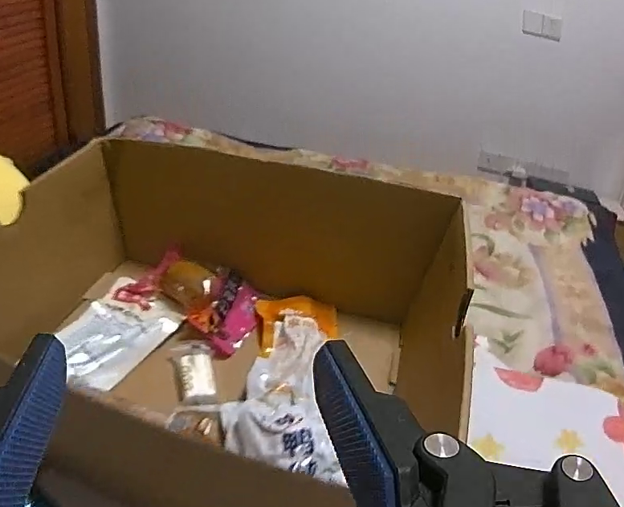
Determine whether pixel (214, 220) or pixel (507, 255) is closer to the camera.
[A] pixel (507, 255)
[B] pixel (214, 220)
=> [B]
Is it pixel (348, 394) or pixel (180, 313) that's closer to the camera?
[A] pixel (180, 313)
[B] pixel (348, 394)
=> [B]
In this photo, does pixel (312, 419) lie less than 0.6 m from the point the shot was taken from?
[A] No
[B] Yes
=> [B]
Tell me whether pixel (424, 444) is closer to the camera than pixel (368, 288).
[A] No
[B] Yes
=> [B]
